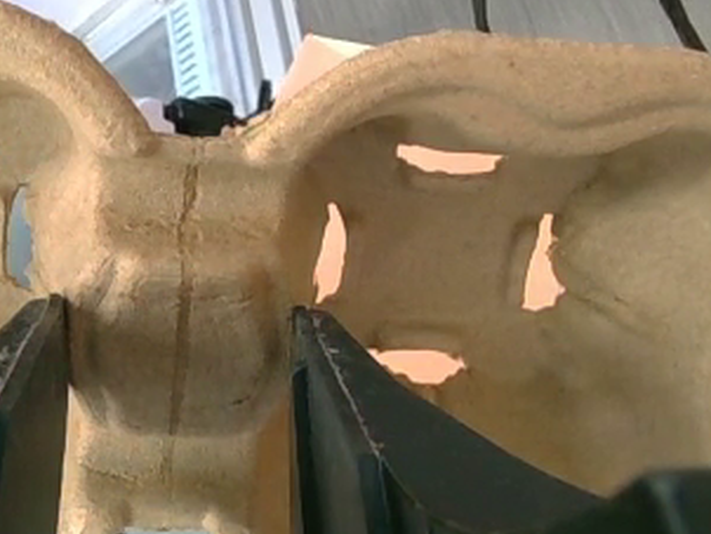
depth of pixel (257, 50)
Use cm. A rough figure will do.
Looks like 70 cm.
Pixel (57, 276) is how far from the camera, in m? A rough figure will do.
0.15 m, roughly.
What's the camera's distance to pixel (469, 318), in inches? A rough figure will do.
I'd say 8 in.
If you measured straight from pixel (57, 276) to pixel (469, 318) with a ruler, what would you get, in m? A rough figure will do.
They're about 0.09 m apart.
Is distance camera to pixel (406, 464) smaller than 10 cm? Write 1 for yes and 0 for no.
1
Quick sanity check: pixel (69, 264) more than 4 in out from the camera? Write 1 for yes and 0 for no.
1
